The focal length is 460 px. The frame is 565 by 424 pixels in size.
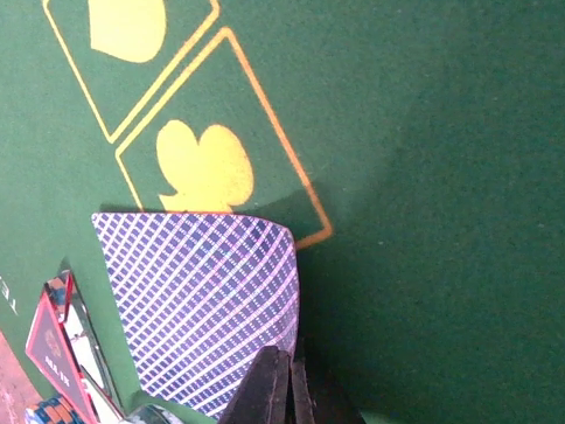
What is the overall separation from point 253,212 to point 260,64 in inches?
1.14

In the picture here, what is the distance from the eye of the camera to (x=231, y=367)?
11.1 cm

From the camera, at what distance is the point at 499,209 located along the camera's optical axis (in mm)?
62

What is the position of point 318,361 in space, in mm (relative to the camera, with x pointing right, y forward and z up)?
(6, 82, -27)

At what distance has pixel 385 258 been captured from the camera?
7.6 cm

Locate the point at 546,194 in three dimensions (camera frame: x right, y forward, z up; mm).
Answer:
(34, 57, 2)

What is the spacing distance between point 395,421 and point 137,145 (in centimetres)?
8.5

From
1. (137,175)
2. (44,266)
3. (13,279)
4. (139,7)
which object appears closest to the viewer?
(139,7)

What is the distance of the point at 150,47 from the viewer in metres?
0.100

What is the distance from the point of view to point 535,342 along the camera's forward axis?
64 millimetres

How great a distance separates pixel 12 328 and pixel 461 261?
253 millimetres

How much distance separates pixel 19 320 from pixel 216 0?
21.3 cm

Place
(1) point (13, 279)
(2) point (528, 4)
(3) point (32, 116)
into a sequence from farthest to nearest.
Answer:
(1) point (13, 279)
(3) point (32, 116)
(2) point (528, 4)

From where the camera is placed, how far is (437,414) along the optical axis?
79 mm

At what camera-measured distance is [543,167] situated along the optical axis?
57mm

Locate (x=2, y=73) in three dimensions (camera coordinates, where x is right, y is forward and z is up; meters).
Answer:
(-0.094, 0.154, 0.047)

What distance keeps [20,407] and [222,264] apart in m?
0.279

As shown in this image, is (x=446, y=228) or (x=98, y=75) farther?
(x=98, y=75)

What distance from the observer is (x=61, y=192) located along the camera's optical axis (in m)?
0.152

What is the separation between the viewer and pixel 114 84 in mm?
113

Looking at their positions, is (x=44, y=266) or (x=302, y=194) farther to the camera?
(x=44, y=266)

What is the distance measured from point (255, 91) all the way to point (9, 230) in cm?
16.3

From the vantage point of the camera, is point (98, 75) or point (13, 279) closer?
point (98, 75)
